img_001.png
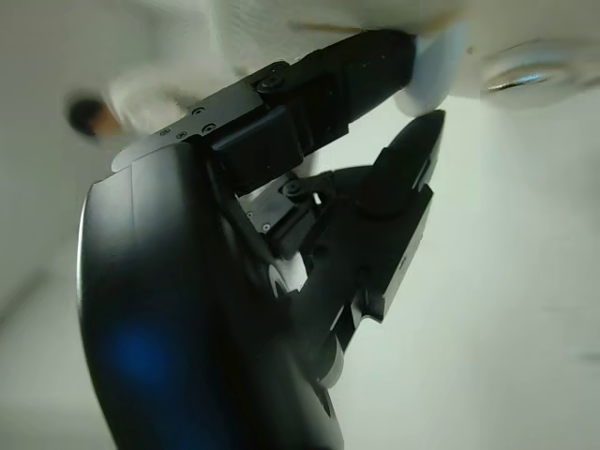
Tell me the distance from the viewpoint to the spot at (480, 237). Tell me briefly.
Its depth is about 16.0 centimetres.
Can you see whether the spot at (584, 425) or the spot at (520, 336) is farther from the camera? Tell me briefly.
The spot at (520, 336), I'd say.
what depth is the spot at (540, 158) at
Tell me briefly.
13.3 centimetres.
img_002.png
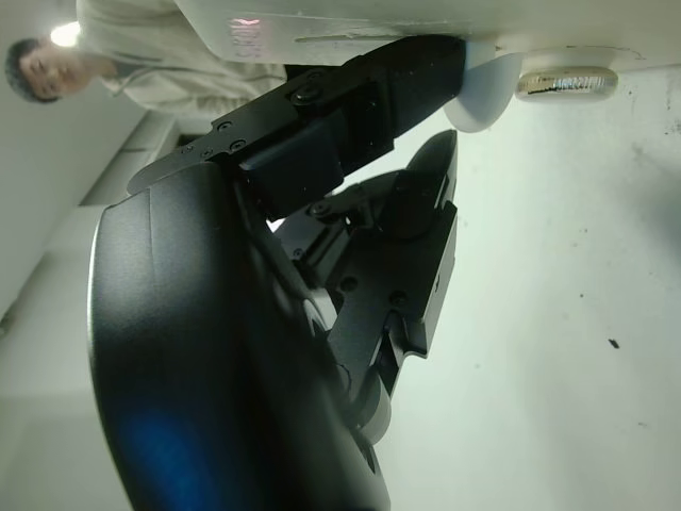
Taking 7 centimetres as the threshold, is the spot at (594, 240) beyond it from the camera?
yes
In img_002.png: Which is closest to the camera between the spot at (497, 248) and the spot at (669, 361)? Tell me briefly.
Going with the spot at (669, 361).
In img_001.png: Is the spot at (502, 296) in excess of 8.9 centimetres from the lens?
yes
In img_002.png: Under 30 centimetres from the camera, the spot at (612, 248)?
yes
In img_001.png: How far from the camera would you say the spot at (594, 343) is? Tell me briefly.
About 10.7 centimetres from the camera.
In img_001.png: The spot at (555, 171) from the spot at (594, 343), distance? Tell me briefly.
Roughly 7.5 centimetres in a straight line.
